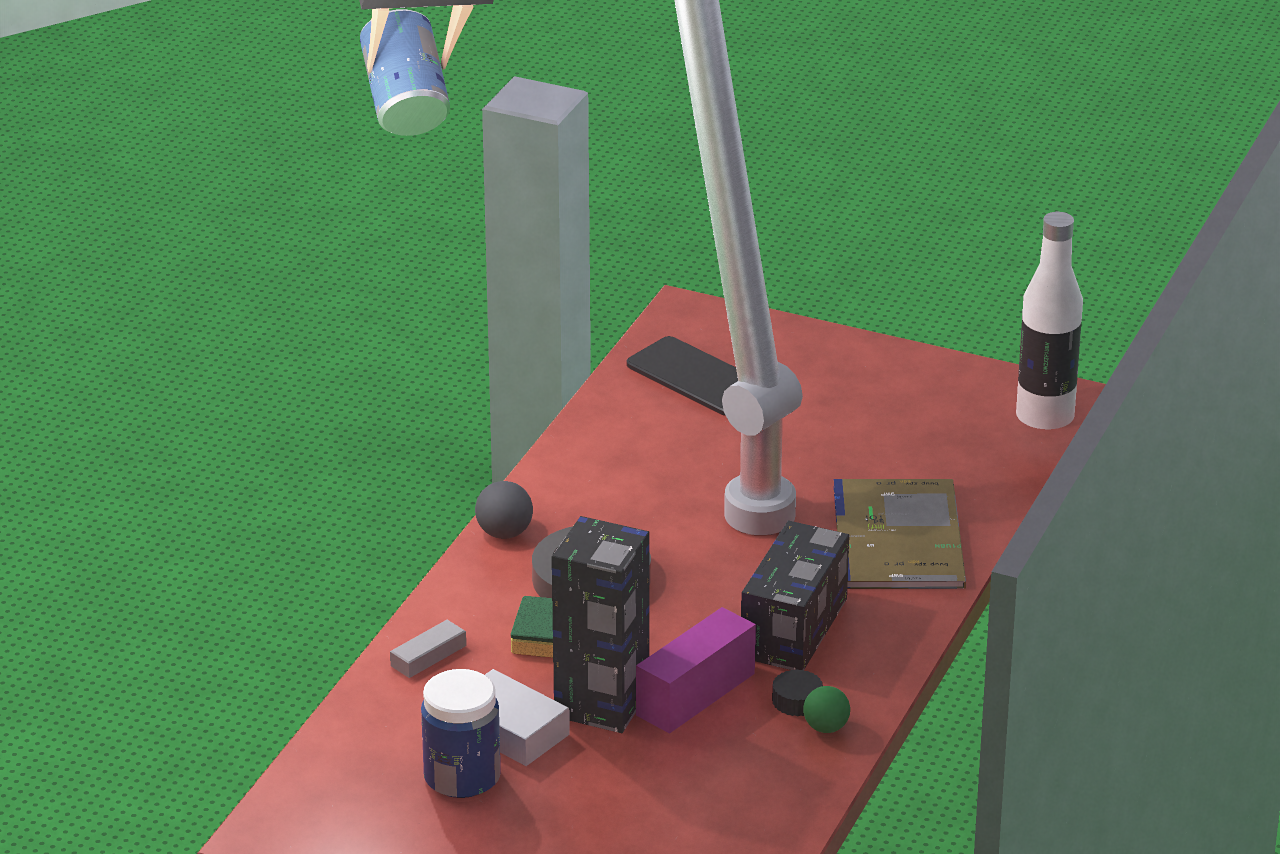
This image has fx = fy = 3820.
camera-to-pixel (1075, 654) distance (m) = 3.05
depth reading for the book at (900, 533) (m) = 3.73
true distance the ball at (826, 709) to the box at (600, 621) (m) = 0.22
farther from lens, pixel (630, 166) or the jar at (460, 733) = pixel (630, 166)
